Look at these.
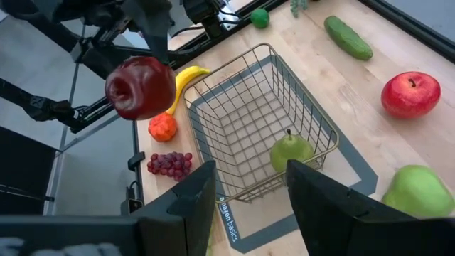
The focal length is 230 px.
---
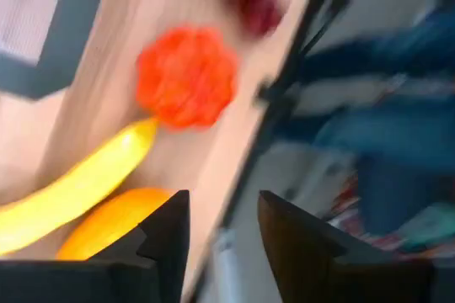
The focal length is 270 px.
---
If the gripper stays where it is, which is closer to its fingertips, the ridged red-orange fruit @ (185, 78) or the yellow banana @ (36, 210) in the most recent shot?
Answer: ridged red-orange fruit
